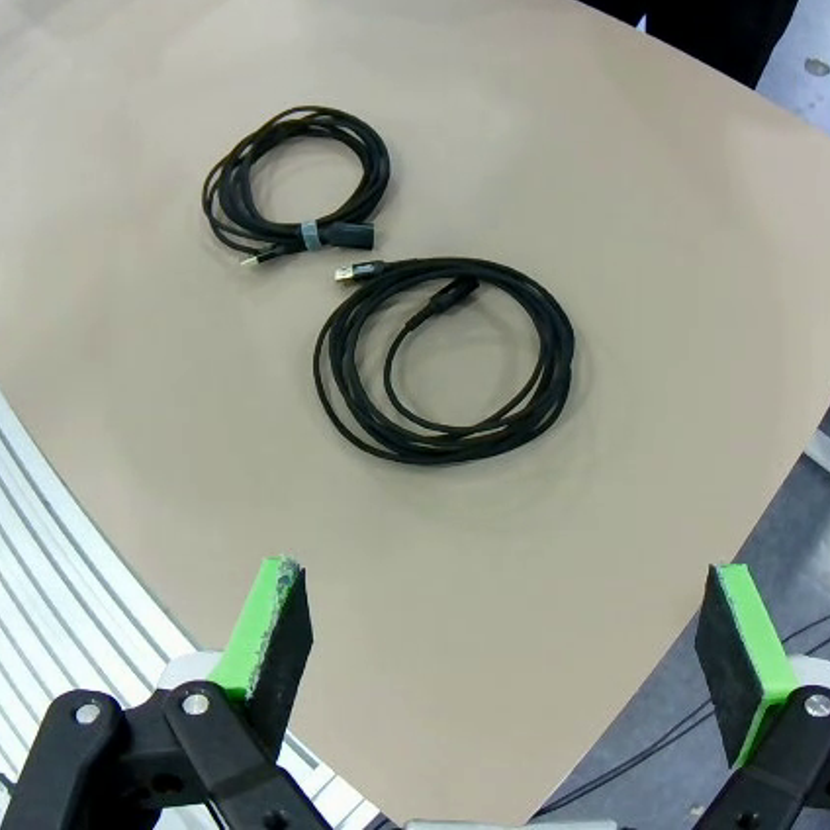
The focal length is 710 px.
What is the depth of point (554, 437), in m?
0.441
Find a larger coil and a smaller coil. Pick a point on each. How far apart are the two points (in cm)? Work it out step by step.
Larger coil: pixel (337, 378), depth ≈ 44.9 cm
Smaller coil: pixel (228, 188), depth ≈ 51.1 cm
Difference across the image ≈ 17.8 cm
Depth difference = 51.1 − 44.9 = 6.2 cm
Distance = √(difference across the image² + depth difference²) = √(17.8² + 6.2²) = 18.8 cm
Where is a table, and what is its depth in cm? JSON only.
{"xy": [637, 184], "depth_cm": 51.3}
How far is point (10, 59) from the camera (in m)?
0.644
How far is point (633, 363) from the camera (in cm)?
45.7
